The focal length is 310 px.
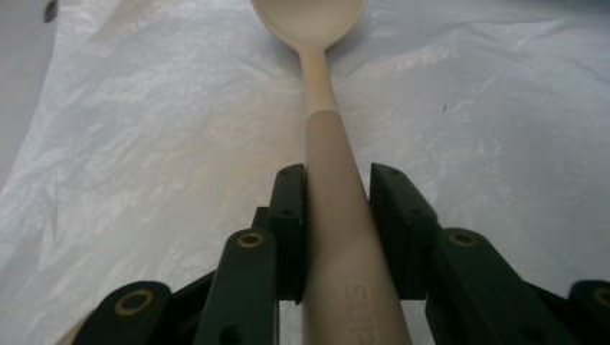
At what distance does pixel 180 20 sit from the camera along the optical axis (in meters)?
0.322

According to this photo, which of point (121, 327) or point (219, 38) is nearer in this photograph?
point (121, 327)

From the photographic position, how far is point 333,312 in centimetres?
6.3

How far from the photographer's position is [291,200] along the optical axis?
8.3 centimetres

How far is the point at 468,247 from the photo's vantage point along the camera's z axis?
0.217 feet

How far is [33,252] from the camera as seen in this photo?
0.180 meters

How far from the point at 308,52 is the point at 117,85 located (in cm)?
16.8

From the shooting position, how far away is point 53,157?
0.222m

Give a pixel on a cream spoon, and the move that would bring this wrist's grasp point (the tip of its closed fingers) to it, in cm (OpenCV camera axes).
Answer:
[331, 178], offset (-0.1, -0.5, -1.3)

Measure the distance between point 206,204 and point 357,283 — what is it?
14.6 centimetres

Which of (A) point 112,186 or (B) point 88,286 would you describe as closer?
(B) point 88,286

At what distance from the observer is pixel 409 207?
7.7cm

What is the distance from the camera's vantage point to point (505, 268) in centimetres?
6.0

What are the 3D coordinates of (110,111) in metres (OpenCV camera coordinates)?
(-0.155, -0.049, 0.247)

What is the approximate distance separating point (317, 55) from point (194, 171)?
11.9 cm

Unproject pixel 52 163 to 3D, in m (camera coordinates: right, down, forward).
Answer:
(-0.178, -0.007, 0.218)

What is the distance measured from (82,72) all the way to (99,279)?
20.7cm
